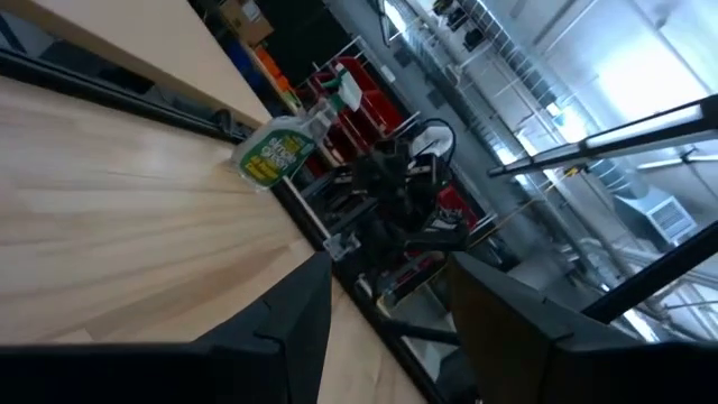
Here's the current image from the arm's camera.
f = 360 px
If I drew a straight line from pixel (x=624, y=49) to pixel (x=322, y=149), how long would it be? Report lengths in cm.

Best guess: 249.3 centimetres.

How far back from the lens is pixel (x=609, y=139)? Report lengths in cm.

That's 244.9 centimetres.

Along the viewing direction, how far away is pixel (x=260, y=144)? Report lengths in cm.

The camera is 67.3 centimetres from pixel (x=260, y=144).

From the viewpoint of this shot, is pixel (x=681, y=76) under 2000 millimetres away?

Nope.

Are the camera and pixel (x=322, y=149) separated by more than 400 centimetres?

Nope.

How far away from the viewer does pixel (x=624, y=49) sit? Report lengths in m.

Roughly 2.783 metres from the viewpoint.

